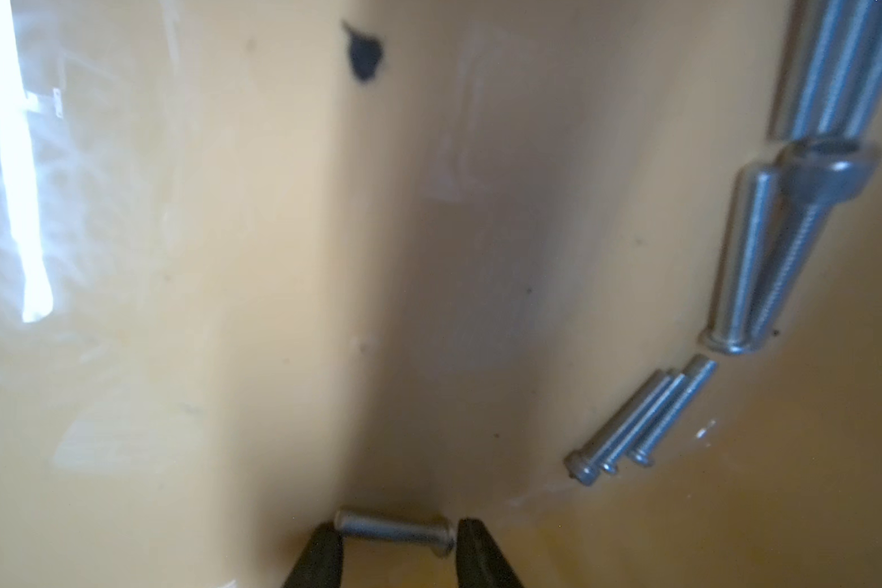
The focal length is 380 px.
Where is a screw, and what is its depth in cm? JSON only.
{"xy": [698, 371], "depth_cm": 9.5}
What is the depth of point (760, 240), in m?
0.081
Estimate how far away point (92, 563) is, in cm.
7.9
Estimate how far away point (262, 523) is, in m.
0.084
